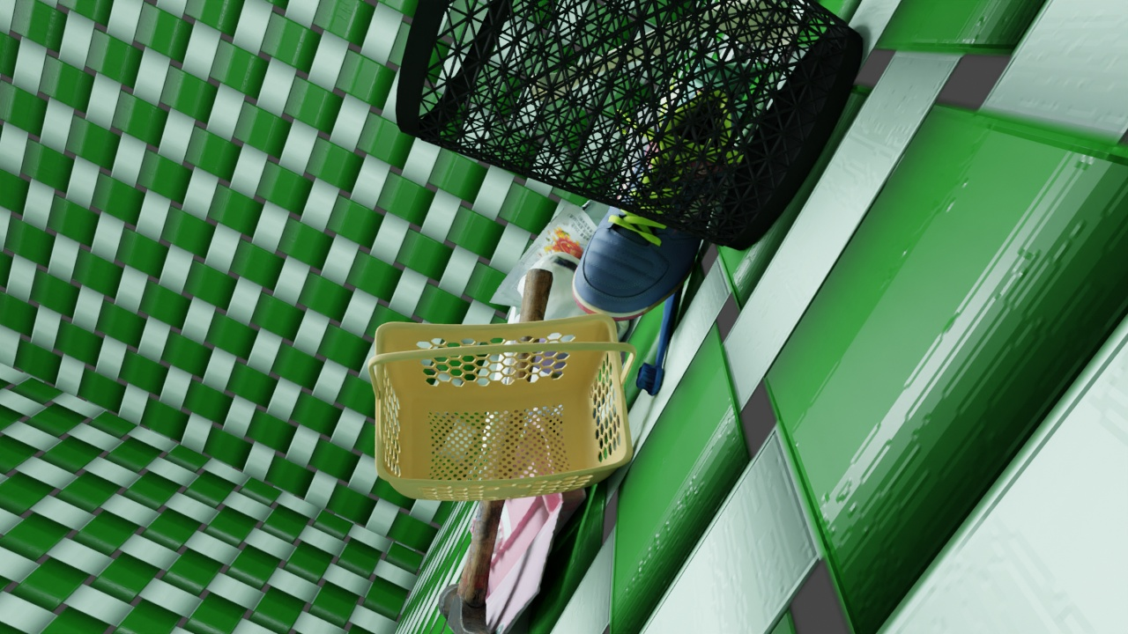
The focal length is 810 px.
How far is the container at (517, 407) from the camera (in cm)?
60.2
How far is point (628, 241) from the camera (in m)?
0.636
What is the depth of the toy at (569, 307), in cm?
94.2
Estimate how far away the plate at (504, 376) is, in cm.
122.5
